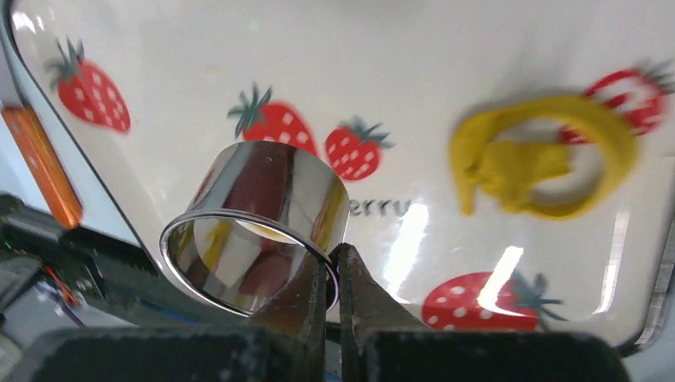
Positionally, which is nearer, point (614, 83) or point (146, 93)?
point (614, 83)

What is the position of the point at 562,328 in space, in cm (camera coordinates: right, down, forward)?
(13.6, 8.4, 24.5)

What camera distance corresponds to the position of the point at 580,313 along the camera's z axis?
235 millimetres

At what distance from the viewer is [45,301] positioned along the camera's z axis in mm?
536

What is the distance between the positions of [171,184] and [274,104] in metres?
0.122

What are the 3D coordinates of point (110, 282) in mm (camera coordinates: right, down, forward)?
(-247, 100, 439)

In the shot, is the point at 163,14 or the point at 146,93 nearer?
the point at 163,14

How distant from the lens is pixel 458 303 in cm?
26.6

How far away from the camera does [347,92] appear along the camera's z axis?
0.684ft

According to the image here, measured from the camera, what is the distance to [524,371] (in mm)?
32

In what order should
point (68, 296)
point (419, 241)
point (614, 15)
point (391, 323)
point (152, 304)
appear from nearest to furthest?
point (391, 323)
point (614, 15)
point (419, 241)
point (152, 304)
point (68, 296)

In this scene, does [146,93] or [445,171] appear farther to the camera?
[146,93]

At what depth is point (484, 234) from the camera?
0.748ft

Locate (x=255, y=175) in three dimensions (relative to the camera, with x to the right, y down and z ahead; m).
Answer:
(-0.026, -0.005, 0.129)

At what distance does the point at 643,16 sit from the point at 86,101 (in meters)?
0.308

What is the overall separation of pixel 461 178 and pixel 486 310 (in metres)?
0.102

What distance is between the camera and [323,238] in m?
0.128

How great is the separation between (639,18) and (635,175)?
0.217 feet

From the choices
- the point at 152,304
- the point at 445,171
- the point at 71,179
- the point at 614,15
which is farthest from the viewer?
the point at 152,304

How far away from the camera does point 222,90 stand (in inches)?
9.29

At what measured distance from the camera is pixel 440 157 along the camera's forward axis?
21.0 cm

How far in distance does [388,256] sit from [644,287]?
0.137 meters

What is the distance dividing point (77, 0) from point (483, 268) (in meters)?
0.279
